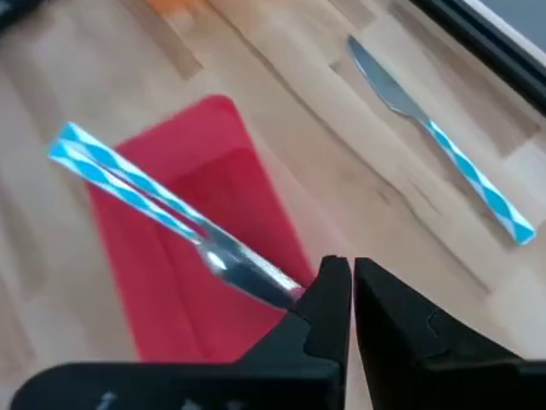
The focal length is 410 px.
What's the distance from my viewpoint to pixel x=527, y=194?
28.9 centimeters.
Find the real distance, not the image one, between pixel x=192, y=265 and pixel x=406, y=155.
19.7 centimeters.
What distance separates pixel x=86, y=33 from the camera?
45.2 centimeters.
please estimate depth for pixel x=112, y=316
35.7 centimeters.
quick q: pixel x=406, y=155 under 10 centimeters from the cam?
No.
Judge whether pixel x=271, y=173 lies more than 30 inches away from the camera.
No.
